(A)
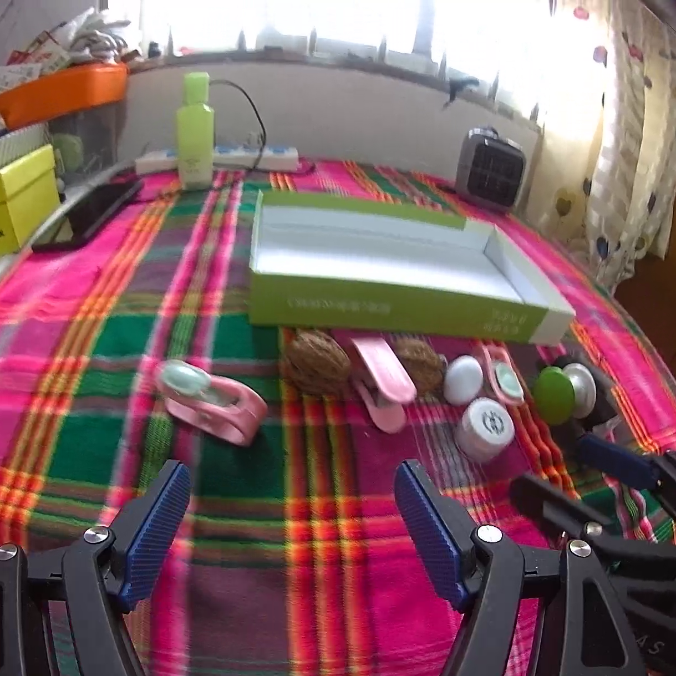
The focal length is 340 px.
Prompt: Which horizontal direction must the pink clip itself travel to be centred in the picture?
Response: Right

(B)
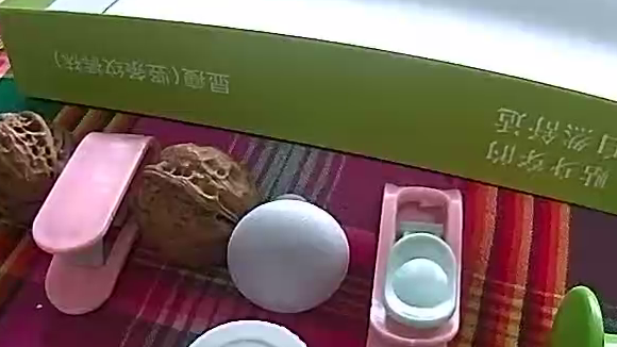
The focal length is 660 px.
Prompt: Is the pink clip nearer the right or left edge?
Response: Left

